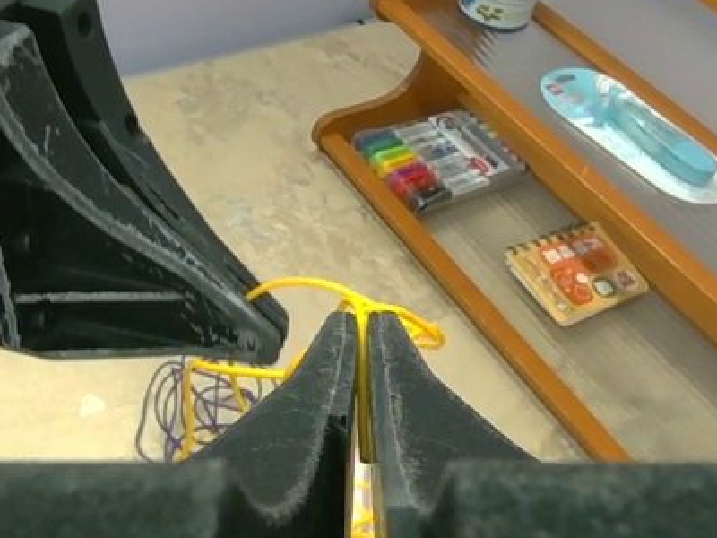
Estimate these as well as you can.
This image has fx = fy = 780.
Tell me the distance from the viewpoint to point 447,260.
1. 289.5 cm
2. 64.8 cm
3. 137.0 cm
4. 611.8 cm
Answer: 2
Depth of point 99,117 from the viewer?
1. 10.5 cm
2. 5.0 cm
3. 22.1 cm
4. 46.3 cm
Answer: 3
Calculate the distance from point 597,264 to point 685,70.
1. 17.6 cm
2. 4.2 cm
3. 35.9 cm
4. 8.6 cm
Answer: 1
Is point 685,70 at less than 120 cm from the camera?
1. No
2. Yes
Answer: 2
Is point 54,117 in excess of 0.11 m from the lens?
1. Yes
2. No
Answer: 1
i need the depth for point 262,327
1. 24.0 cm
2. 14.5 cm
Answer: 1
